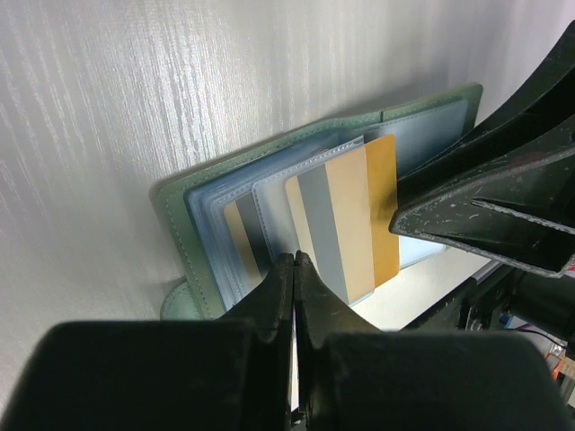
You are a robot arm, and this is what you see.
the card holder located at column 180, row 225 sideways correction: 4.1 cm to the left
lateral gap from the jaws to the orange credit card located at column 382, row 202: 4.1 cm to the right
